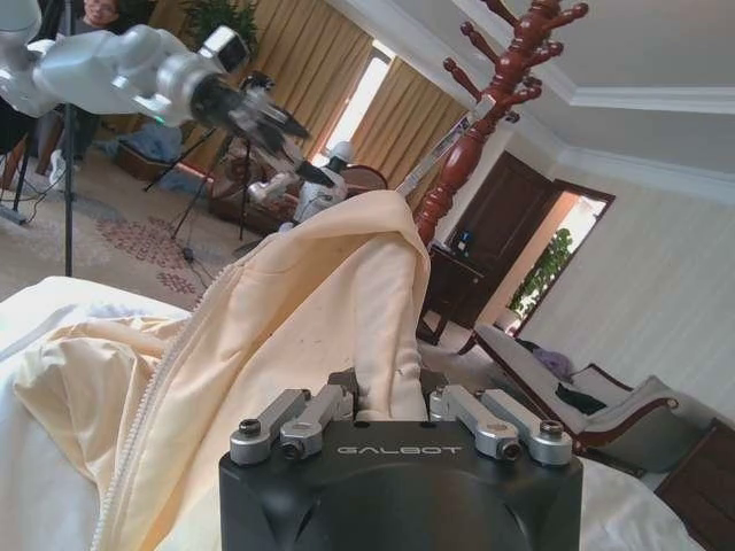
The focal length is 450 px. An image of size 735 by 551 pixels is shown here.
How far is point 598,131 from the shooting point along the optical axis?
424.7cm

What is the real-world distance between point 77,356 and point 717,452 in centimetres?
325.0

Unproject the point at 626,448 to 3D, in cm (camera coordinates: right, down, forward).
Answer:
(170.7, 109.7, 287.8)

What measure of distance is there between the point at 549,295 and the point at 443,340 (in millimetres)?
1237

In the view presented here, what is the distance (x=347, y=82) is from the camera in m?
4.88

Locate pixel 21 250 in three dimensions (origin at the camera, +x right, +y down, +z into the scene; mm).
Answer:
(-1459, -120, 1903)

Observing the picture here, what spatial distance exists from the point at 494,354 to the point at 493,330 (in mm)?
303

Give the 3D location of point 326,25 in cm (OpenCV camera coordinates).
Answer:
(-36.9, -262.2, 461.9)

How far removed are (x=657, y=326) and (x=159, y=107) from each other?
4103 millimetres

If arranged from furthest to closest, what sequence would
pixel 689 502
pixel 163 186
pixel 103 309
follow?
pixel 163 186
pixel 689 502
pixel 103 309

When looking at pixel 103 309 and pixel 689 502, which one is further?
pixel 689 502

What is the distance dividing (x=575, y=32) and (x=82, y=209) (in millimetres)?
3432

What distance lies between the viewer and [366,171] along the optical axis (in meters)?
4.98

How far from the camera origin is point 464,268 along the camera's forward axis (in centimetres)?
393.5

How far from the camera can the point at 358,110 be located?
512.1cm

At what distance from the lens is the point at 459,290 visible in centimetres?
416.0

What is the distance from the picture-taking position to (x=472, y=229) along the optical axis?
17.118 feet

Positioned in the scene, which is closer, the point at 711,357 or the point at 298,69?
the point at 711,357

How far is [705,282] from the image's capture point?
3.45 metres

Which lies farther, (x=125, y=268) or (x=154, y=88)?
(x=125, y=268)

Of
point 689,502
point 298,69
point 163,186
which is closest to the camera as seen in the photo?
point 689,502

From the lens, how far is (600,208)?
4667 mm

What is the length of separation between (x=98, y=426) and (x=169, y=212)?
3.18 m
